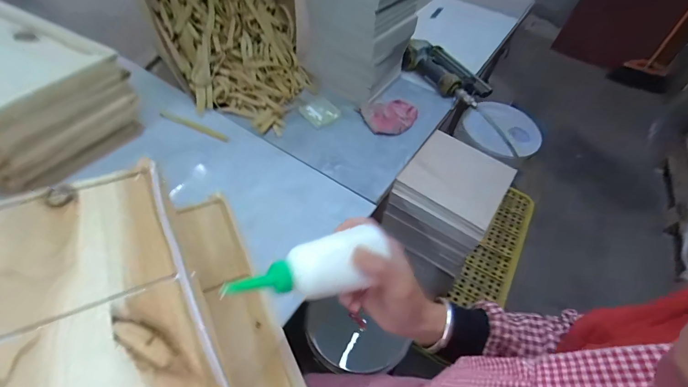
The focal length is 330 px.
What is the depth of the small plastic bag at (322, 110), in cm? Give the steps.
Edges: (310, 97), (334, 121)
True span ≈ 7.5 cm
Span in pixels = sqrt((334 - 310)^2 + (121 - 97)^2) = 34 px
Distance = focal length * true span / span in pixels = 330 * 7.5 / 34 = 72.8 cm
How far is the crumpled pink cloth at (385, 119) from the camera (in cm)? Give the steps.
Edges: (363, 119), (418, 111)
True span ≈ 12.5 cm
Span in pixels = sqrt((418 - 363)^2 + (119 - 111)^2) = 56 px
Distance = focal length * true span / span in pixels = 330 * 12.5 / 56 = 73.7 cm
